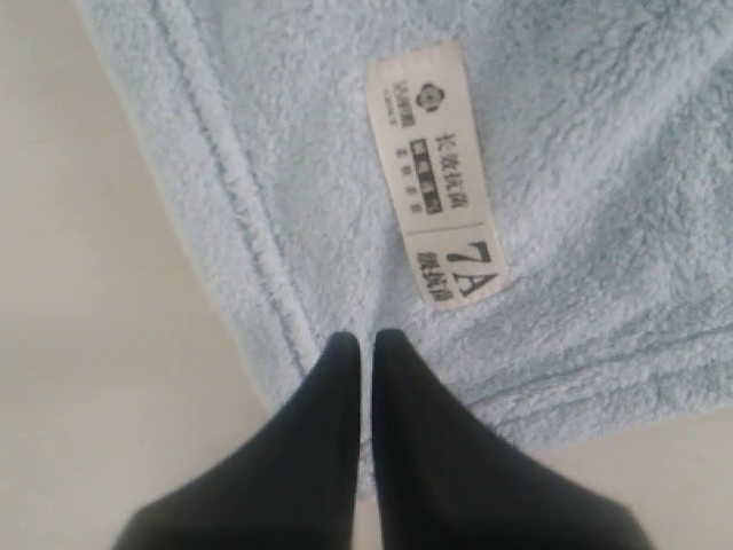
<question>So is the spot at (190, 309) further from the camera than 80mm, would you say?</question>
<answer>Yes</answer>
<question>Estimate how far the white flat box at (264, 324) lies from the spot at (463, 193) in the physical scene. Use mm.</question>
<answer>No white flat box visible</answer>
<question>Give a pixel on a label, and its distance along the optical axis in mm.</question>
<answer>(435, 172), 120mm</answer>
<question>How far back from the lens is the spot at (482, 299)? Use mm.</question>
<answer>133mm</answer>
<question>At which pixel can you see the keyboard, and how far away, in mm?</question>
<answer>No keyboard in this image</answer>
